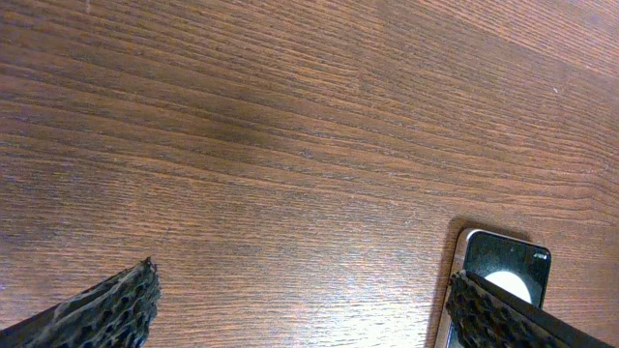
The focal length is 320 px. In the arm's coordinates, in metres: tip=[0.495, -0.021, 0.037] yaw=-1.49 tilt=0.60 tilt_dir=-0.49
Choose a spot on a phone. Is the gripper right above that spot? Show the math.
Phone: at (501, 257)
Spot straight below the gripper: (271, 255)
Error right in the picture ~ 0.133 m
Error up in the picture ~ -0.009 m
Picture right, in the arm's axes = (cos(yaw), sin(yaw)) = (cos(-1.49), sin(-1.49)) = (0.081, -0.997)
Picture up, in the arm's axes = (-sin(yaw), cos(yaw)) = (0.997, 0.081)
Move = error right * picture right + error up * picture up = 0.133 * (0.081, -0.997) + (-0.009) * (0.997, 0.081) = (0.002, -0.133) m
New position = tip + move = (0.495, -0.021) + (0.002, -0.133) = (0.497, -0.154) m
Length of the move = sqrt(0.002**2 + (-0.133)**2) = 0.133 m
Lined up (within 0.02 m)? 0.133 >= 0.02, so no
